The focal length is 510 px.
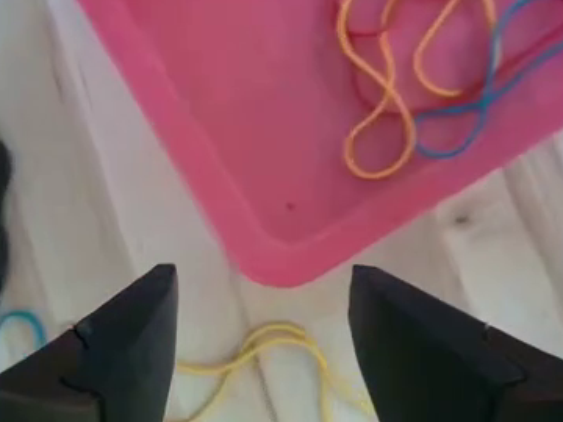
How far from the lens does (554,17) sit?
22.9 centimetres

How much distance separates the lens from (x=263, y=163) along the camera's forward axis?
0.23 metres

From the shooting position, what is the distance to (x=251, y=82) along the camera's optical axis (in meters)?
0.23

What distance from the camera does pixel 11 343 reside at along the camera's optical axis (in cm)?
22.6

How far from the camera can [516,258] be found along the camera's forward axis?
22.6cm

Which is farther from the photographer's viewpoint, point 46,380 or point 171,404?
point 171,404

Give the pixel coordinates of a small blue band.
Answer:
(11, 339)

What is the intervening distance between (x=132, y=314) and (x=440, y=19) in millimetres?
203

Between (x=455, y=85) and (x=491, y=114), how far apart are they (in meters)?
0.02

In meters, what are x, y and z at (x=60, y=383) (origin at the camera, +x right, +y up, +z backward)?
(-0.026, -0.020, -0.057)

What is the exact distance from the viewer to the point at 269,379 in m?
0.22

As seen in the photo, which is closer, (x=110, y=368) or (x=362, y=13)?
(x=110, y=368)

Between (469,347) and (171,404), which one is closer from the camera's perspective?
(469,347)

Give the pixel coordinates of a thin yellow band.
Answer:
(265, 347)

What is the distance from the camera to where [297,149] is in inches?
8.99

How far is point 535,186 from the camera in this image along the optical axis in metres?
0.23

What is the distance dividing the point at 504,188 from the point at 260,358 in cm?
12.8

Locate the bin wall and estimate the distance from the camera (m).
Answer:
[243, 128], 0.229 m

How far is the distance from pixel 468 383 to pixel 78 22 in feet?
0.77

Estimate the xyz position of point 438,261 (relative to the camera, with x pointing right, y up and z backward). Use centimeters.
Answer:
(6.6, -2.2, -22.6)
